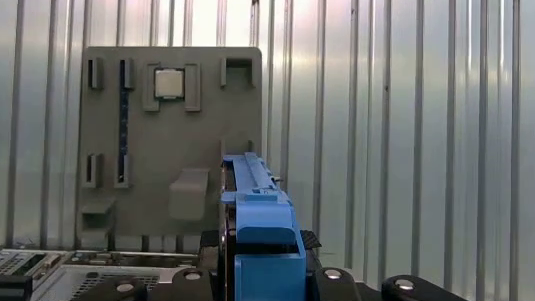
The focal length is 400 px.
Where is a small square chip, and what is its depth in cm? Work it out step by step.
Pixel: (170, 83)
Edge pixels: (169, 68), (169, 99)
Size in the image = 99 − 68 = 31 px
Actual size ≈ 3.5 cm
Distance from the camera = focal length × actual size ÷ size in the image = 400 × 3.5 ÷ 31 = 45.2 cm
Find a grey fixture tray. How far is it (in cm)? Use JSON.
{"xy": [174, 142], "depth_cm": 45.8}
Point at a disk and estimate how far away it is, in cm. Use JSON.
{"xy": [258, 247], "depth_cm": 12.3}
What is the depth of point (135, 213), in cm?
45.2
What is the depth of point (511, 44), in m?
0.478
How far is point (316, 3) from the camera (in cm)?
47.7
